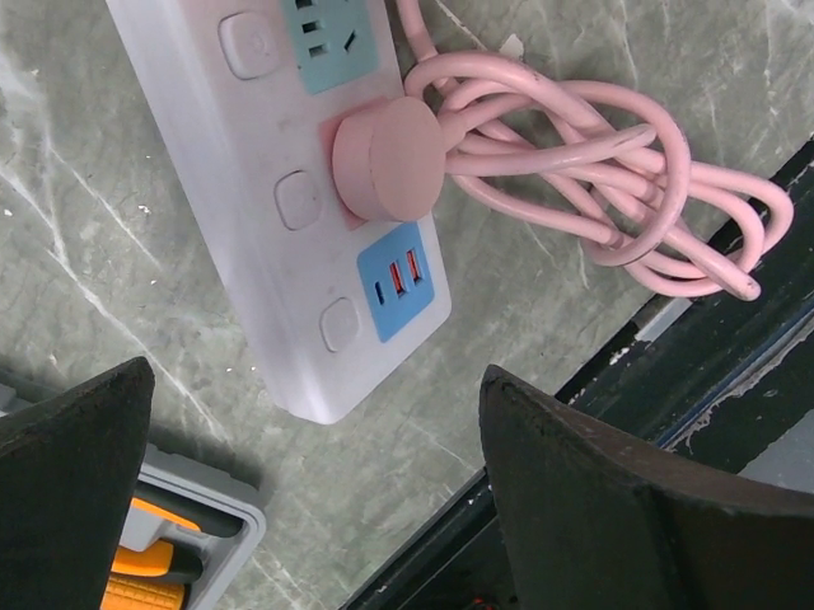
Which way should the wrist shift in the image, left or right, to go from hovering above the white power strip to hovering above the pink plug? right
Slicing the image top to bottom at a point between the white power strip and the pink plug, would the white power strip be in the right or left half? left
